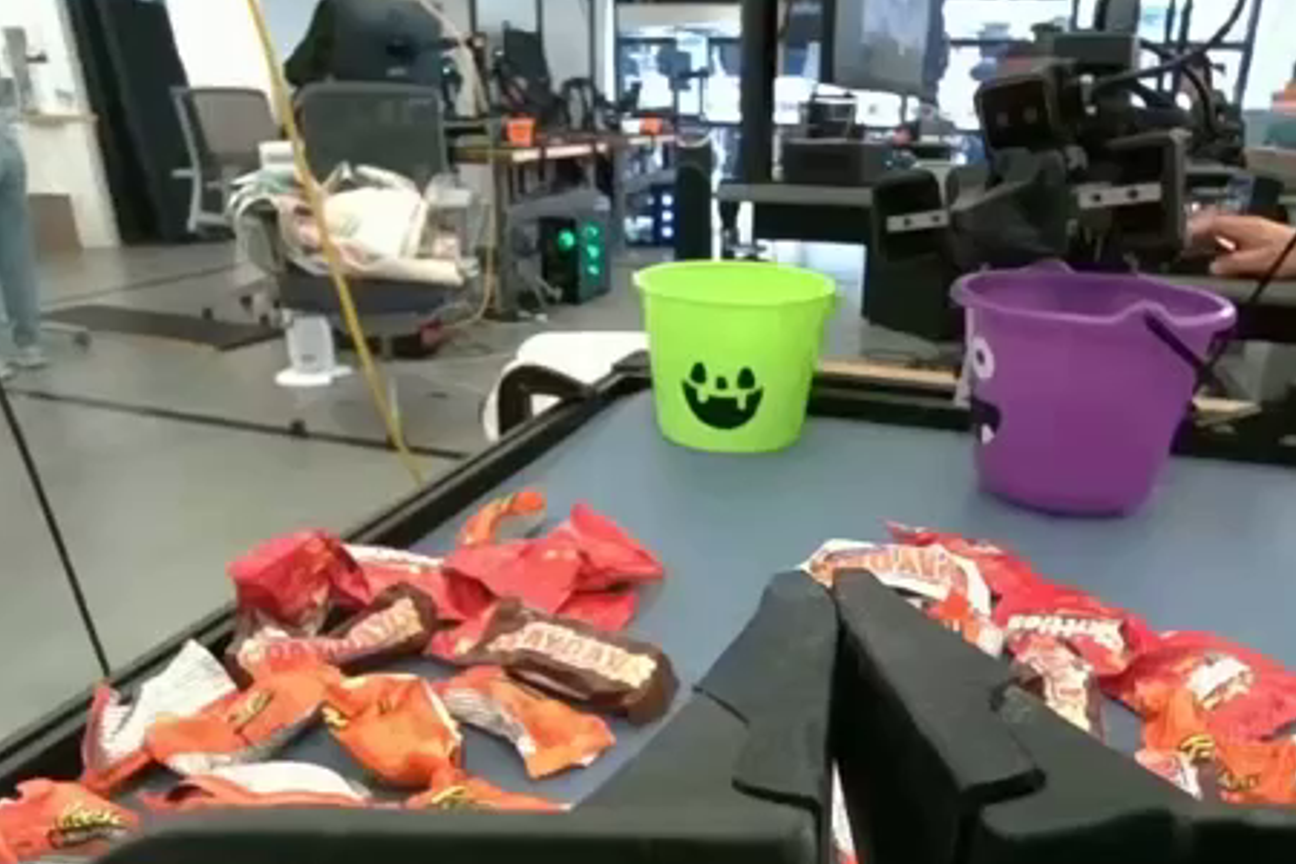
How wide does the orange-wrapped candy at (381,712) measure (centimetres)? Digits only. -> 3.6
How wide should I open the fingers to get around the green basket at (735,312) (centimetres)? Digits only. -> 11.8
What's the camera depth reading for the green basket at (735,312) (centimetres)? Digits only. -> 61.9
How long would a straight line from the green basket at (735,312) to the orange-wrapped candy at (381,712) be (centimetres)? Digits only. -> 36.0
Depth estimate for the orange-wrapped candy at (381,712), please. (in centimetres) Digits only. -> 34.5
